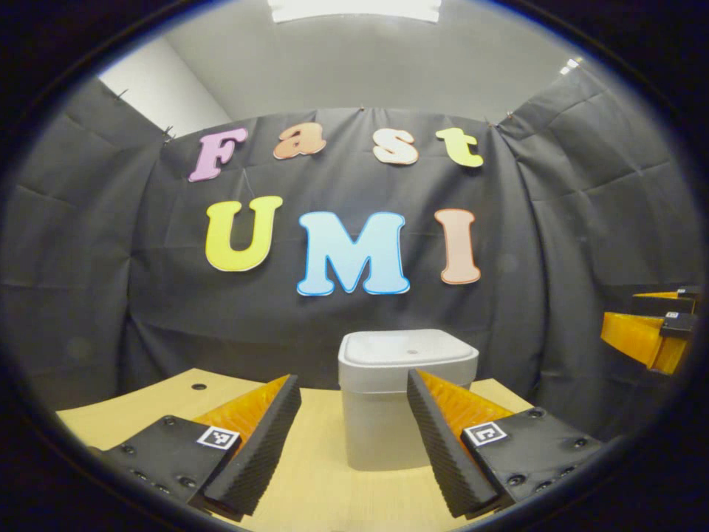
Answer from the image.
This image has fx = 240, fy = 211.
Of the surface at x=342, y=327 and the surface at x=386, y=382, the camera is closer to the surface at x=386, y=382.
Looking through the camera, the surface at x=199, y=196 is about 96.9 centimeters away.
The surface at x=420, y=126 and the surface at x=386, y=382 are 135.0 centimeters apart.
The estimated depth of the surface at x=420, y=126 from the camera is 106.1 centimeters.
The straight-line distance between the surface at x=342, y=327 and the surface at x=180, y=145 is 159.7 centimeters.
The distance from the surface at x=281, y=124 to the surface at x=199, y=196 is 63.2 centimeters.
